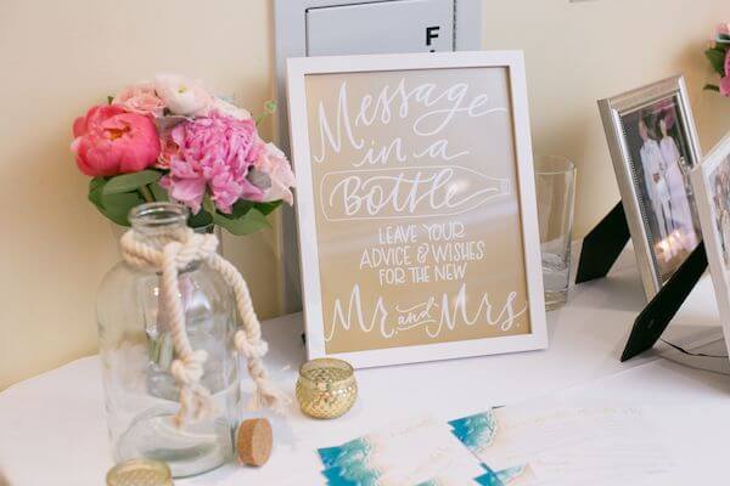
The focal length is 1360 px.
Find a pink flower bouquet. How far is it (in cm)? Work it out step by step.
Position in the image: (180, 157)
Edges: (73, 128), (292, 184)
Span in the image = √((292 − 73)² + (184 − 128)²) = 226 px
Physical span ≈ 18.9 cm
Depth = focal length × physical span ÷ span in the image = 1360 × 18.9 ÷ 226 = 113.7 cm
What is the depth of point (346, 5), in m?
1.297
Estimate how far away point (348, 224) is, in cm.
126.1
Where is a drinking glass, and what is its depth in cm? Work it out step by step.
Position in the image: (555, 224)
Edges: (554, 156), (556, 308)
Span in the image = √((556 − 554)² + (308 − 156)²) = 152 px
Physical span ≈ 16.1 cm
Depth = focal length × physical span ÷ span in the image = 1360 × 16.1 ÷ 152 = 144.1 cm
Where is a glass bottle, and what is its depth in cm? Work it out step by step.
Position in the image: (156, 354)
Edges: (151, 203), (178, 475)
Span in the image = √((178 − 151)² + (475 − 203)²) = 273 px
Physical span ≈ 22.5 cm
Depth = focal length × physical span ÷ span in the image = 1360 × 22.5 ÷ 273 = 112.1 cm
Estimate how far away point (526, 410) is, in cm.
120.1
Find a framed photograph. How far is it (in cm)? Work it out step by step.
Position in the image: (416, 205)
Edges: (394, 55), (436, 359)
Span in the image = √((436 − 394)² + (359 − 55)²) = 307 px
Physical span ≈ 29.0 cm
Depth = focal length × physical span ÷ span in the image = 1360 × 29.0 ÷ 307 = 128.5 cm
